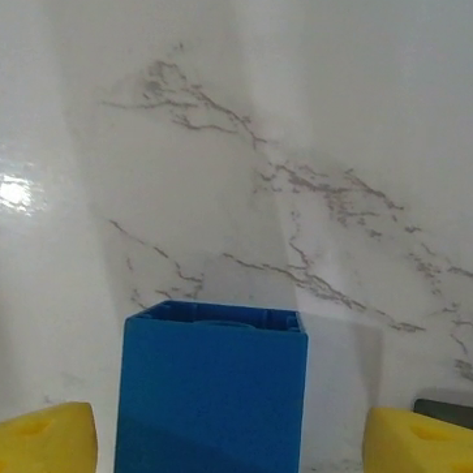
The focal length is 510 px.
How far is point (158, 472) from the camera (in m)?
0.09
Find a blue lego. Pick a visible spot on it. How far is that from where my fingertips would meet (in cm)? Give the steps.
Where the fingertips would meet: pixel (231, 432), depth ≈ 9.3 cm
Blue lego: pixel (211, 373), depth ≈ 8.6 cm
Forward = object depth - fingertip depth = 8.6 - 9.3 = -0.7 cm
Right of the fingertips ≈ -0.3 cm
Down from the fingertips ≈ -1.3 cm
Distance = √(forward² + right² + down²) = √((-0.7)² + (-0.3)² + (-1.3)²) = 1.5 cm
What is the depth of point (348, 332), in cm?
11.5
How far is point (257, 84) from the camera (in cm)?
11.9
